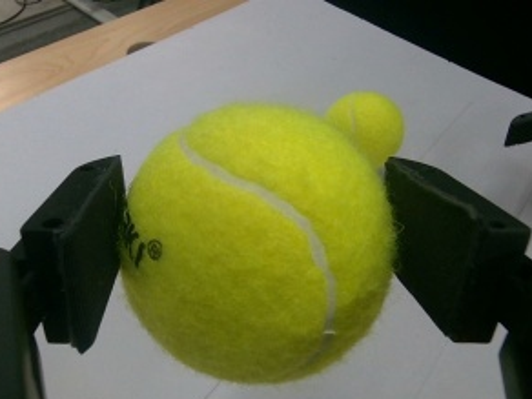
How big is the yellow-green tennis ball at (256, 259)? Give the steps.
Actual size ≈ 6.5 cm
Edges: (256, 104), (256, 381)
Size in pixels = 381 − 104 = 277 px
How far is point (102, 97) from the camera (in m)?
0.377
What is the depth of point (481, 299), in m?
0.081
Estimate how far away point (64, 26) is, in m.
1.676
